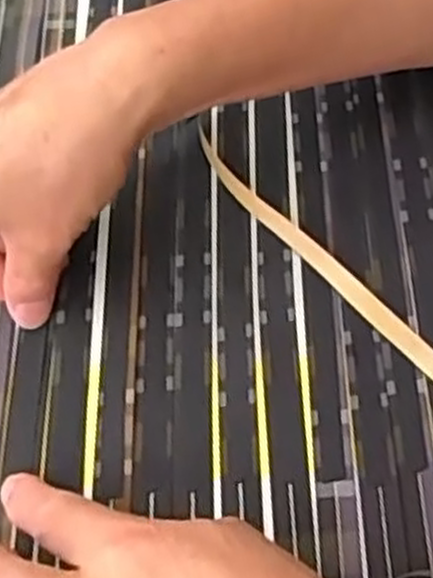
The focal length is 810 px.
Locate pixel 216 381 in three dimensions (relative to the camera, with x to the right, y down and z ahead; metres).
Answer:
(0.001, 0.037, 0.347)

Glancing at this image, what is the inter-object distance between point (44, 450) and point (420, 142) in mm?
217

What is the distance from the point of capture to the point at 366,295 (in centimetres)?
35.2

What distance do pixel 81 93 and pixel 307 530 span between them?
0.609 feet

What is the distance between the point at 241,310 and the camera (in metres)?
0.357

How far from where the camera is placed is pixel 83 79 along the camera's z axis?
0.282 metres

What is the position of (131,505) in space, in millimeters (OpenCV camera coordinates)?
(-32, 82, 335)

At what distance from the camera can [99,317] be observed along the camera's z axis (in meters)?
0.362

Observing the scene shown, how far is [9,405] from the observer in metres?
0.353

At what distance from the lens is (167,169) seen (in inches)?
15.10

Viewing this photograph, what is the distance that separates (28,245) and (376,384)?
0.152 meters

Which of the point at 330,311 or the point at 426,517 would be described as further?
the point at 330,311

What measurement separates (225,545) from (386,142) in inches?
7.89

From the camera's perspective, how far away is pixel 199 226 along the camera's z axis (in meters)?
0.374

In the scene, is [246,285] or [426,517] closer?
[426,517]

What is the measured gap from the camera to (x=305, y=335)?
1.155 ft

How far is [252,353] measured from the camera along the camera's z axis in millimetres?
348

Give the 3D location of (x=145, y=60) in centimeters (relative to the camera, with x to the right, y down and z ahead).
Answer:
(-2.6, -8.2, 28.2)

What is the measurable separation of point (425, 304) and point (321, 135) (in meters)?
0.097

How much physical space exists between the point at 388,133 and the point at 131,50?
15.1cm
